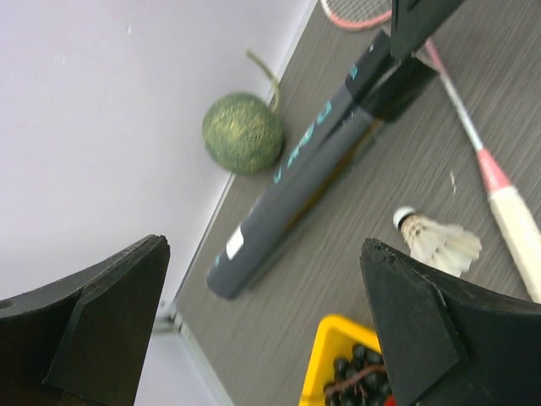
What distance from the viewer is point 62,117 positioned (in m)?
0.42

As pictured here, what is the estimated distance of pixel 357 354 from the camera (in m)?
0.33

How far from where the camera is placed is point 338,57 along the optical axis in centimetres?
47.8

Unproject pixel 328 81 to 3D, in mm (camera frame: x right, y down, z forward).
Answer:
(83, -180, 482)

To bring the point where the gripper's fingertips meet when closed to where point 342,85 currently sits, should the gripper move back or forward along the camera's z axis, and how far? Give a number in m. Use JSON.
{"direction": "forward", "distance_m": 0.161}

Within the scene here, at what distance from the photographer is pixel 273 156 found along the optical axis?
48.4 cm

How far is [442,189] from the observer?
34.7cm

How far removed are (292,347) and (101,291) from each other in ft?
1.30

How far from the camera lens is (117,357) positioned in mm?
100

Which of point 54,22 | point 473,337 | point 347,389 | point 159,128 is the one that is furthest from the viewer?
point 159,128

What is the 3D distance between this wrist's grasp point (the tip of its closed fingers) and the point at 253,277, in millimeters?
333

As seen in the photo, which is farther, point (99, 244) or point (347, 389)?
point (99, 244)

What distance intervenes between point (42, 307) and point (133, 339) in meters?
0.05

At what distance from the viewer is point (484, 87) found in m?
0.34

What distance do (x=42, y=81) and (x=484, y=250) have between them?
51.7 cm

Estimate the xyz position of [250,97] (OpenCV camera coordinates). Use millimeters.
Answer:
(-29, -149, 461)

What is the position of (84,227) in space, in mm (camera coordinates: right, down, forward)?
(-284, 34, 502)

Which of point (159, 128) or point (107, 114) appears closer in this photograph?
point (107, 114)

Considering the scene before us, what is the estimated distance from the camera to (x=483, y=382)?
69 mm

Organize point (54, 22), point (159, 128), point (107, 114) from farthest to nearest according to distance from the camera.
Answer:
point (159, 128) > point (107, 114) > point (54, 22)

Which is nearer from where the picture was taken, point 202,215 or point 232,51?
point 232,51

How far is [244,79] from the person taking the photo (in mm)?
539

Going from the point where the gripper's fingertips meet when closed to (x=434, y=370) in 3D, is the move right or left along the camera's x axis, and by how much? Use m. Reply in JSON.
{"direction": "right", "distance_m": 0.046}

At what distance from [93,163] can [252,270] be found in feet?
0.89

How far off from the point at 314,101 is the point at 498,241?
30.5 centimetres

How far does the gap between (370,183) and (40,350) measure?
0.38m

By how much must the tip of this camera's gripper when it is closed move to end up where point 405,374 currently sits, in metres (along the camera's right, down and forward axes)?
(0.045, 0.035, -0.046)
